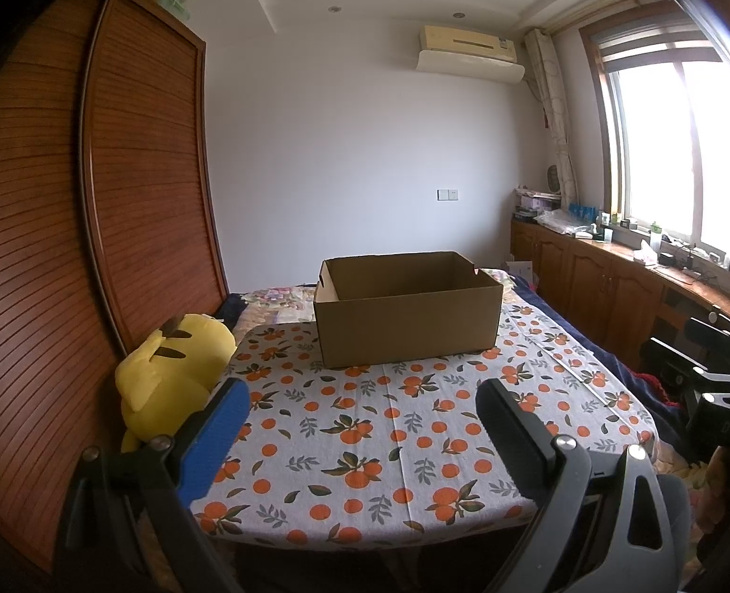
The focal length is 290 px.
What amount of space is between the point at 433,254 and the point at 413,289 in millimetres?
93

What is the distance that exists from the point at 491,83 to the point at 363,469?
265.3 centimetres

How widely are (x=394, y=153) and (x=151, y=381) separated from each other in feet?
6.762

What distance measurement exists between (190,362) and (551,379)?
2.447ft

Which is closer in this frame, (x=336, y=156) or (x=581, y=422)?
(x=581, y=422)

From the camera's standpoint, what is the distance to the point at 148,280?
70.7 centimetres

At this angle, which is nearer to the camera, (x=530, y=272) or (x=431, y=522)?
(x=431, y=522)

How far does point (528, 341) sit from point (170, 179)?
118.1cm

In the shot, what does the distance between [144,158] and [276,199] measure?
4.728 feet

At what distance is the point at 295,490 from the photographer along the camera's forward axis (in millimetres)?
253

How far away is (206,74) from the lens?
62.08 inches

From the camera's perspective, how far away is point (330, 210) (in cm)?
211.3

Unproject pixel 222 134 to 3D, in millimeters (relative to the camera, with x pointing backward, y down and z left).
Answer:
(-1807, -1270, 1112)

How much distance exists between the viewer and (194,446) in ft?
0.215

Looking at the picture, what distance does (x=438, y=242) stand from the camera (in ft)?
7.380

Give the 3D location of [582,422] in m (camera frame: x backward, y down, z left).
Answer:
(-0.285, 0.171, -0.297)

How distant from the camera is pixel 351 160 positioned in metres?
1.977

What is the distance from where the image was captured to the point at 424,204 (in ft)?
6.995

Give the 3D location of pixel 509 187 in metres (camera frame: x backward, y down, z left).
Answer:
(-2.086, -0.911, -1.207)

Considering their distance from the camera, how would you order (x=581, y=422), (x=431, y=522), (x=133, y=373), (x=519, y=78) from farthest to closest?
(x=519, y=78)
(x=133, y=373)
(x=581, y=422)
(x=431, y=522)

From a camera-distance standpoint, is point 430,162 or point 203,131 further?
point 430,162

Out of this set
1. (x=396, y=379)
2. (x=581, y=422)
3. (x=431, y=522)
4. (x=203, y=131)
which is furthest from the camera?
(x=203, y=131)

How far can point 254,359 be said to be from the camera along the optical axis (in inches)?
19.60
